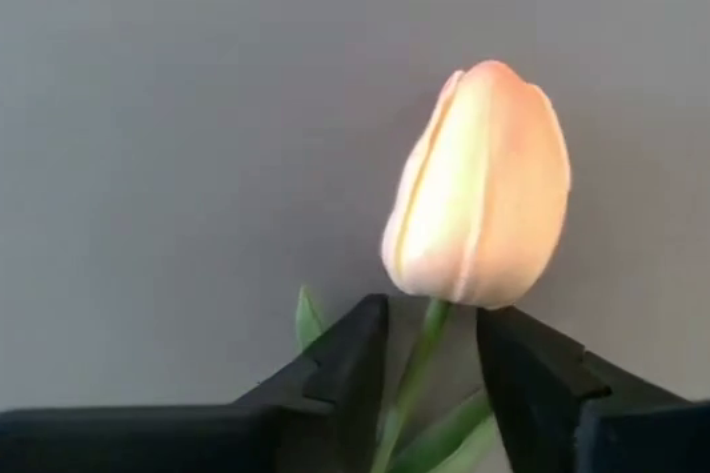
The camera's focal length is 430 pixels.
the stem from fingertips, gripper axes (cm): left 1.0, then down 1.9, then back 1.4
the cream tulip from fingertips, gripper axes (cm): right 0.4, then up 3.3, then back 2.2
